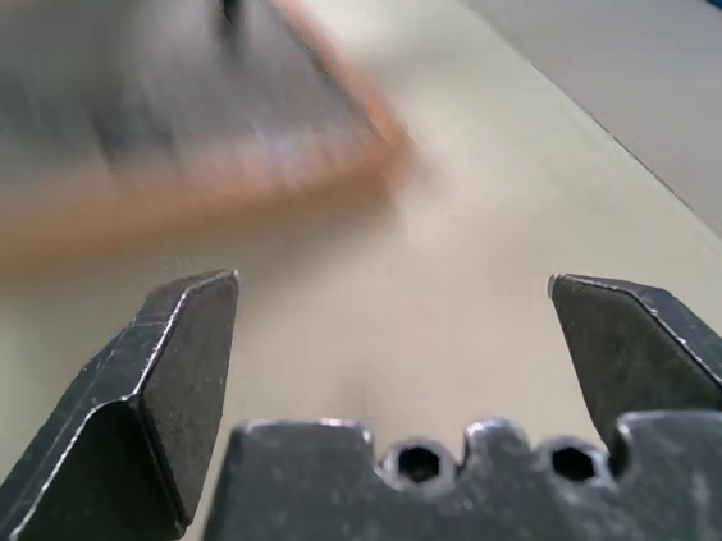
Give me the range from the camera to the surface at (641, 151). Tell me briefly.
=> The camera sees the surface at (641, 151) at a depth of 208 mm.
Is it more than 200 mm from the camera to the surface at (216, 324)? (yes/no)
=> No.
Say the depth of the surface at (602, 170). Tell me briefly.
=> From where the picture was taken, the surface at (602, 170) is about 201 mm away.
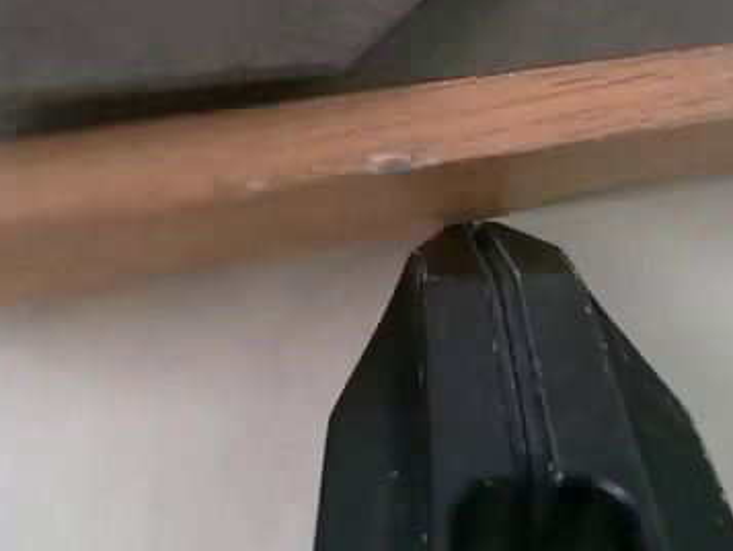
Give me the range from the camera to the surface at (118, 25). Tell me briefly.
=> The camera sees the surface at (118, 25) at a depth of 74 mm.
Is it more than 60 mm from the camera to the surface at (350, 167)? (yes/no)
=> Yes.
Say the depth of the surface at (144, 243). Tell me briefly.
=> From where the picture was taken, the surface at (144, 243) is about 84 mm away.
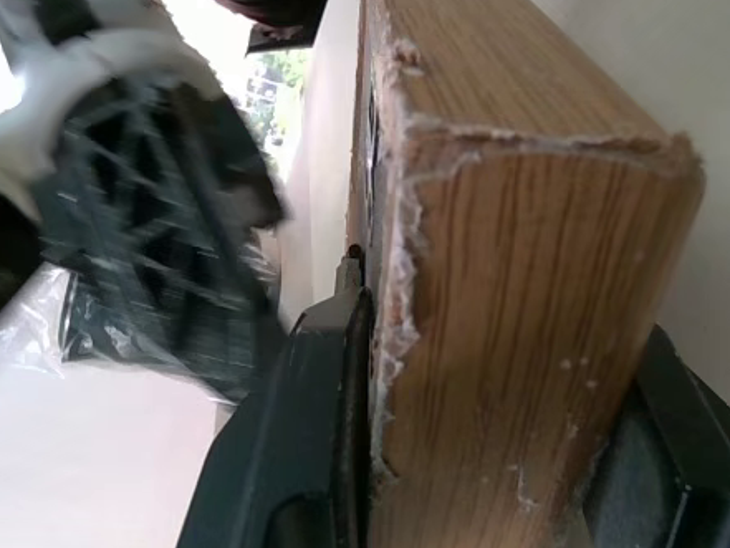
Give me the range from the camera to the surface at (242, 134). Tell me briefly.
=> The camera sees the surface at (242, 134) at a depth of 177 mm.
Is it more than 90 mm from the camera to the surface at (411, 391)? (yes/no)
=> No.
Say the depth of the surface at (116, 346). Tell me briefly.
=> From where the picture was taken, the surface at (116, 346) is about 443 mm away.
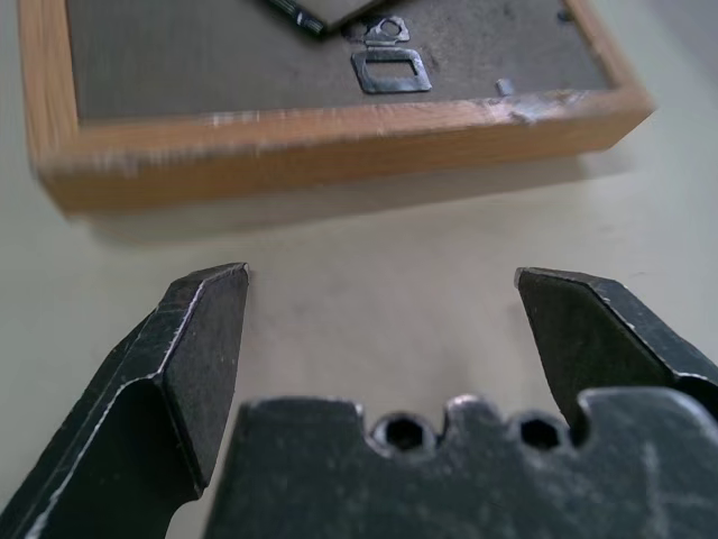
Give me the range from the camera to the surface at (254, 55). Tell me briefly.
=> The camera sees the surface at (254, 55) at a depth of 122 mm.
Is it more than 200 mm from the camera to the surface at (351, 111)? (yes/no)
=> No.
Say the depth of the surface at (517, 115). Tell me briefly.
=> From where the picture was taken, the surface at (517, 115) is about 133 mm away.
